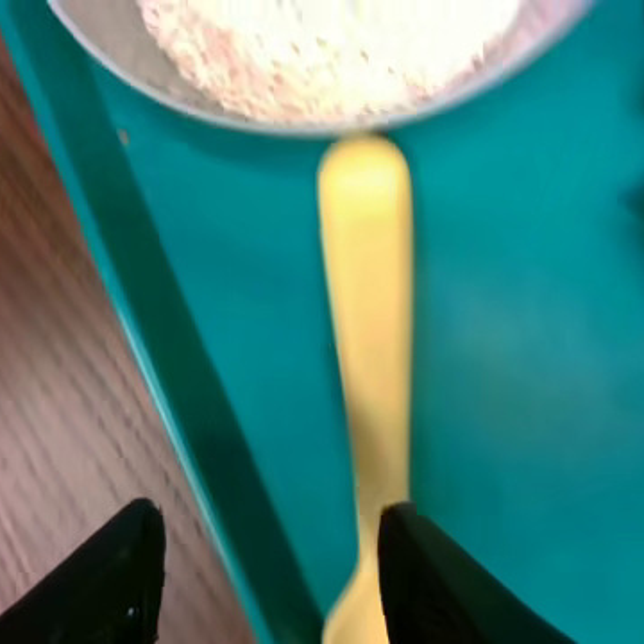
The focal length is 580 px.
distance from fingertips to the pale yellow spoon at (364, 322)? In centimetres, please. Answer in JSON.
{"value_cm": 6.2}
